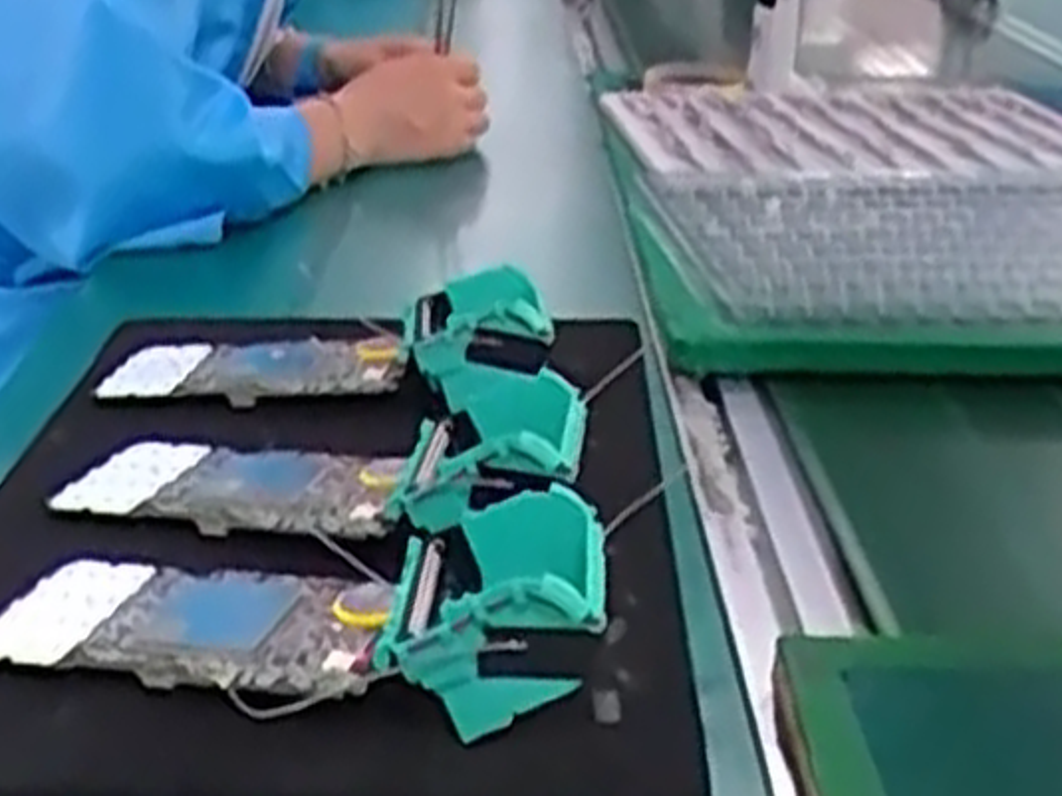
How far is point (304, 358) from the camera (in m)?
0.58
